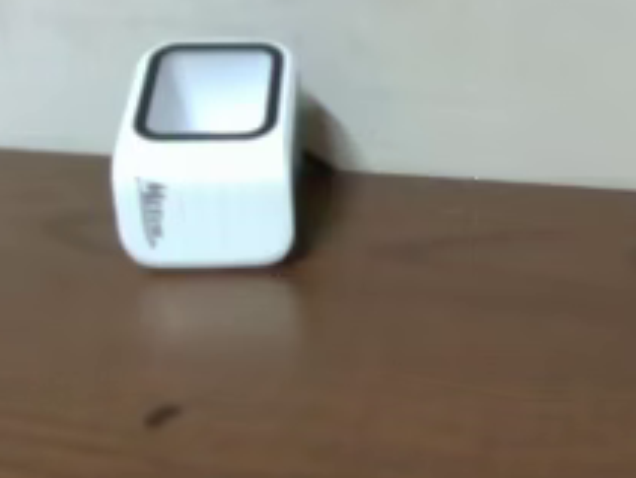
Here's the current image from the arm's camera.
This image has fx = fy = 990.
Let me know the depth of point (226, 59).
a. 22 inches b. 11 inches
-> a
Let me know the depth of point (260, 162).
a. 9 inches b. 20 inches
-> b
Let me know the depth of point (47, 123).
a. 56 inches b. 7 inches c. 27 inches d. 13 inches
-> c
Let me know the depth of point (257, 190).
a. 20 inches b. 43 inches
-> a
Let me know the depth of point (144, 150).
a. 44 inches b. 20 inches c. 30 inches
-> b
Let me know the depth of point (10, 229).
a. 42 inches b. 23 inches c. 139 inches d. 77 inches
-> b
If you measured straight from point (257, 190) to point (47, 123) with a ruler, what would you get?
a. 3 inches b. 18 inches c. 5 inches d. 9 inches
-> d
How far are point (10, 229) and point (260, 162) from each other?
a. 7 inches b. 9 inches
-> a
